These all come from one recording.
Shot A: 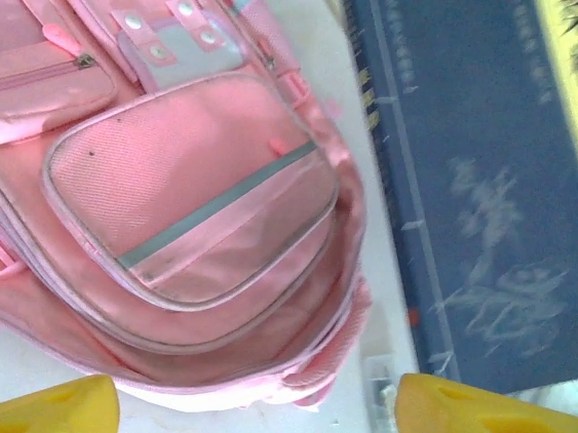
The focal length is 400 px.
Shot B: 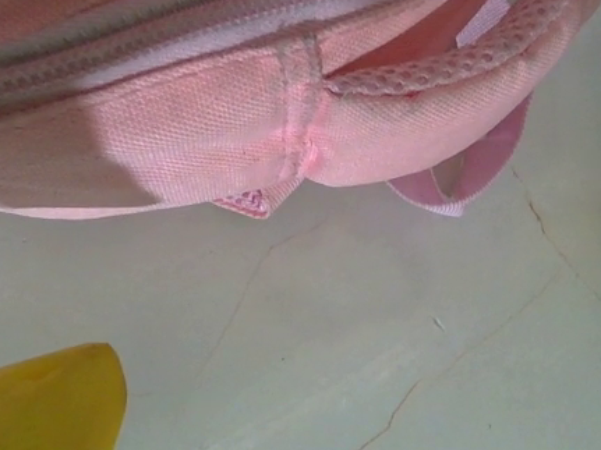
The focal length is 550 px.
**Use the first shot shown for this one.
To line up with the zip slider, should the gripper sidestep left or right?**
left

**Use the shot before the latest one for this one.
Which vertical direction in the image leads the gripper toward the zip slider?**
up

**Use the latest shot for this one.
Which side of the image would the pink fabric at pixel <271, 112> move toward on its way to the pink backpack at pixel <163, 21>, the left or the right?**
left

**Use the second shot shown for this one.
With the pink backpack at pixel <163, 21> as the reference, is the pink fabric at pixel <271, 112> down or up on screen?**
down

